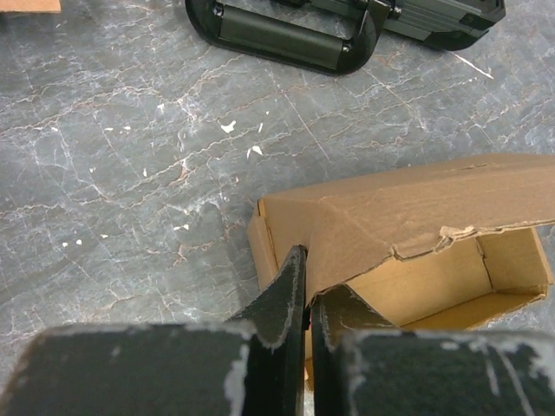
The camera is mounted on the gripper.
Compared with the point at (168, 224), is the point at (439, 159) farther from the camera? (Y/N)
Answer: Y
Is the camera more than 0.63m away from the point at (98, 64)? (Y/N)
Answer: N
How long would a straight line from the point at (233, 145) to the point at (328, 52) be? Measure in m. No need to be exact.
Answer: Estimated: 0.10m.
